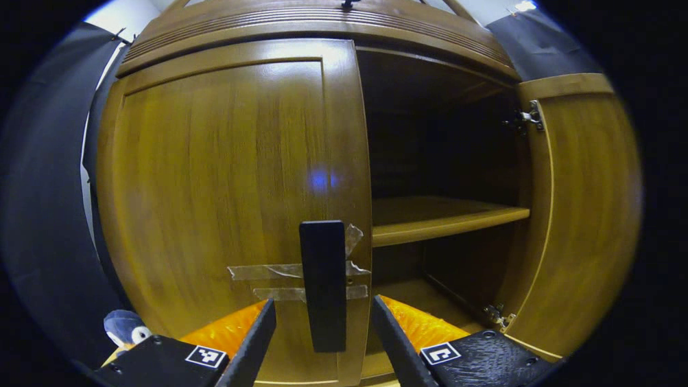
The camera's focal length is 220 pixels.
is the handle at (323, 234) thinner than 1.8 cm across
(yes/no)
No
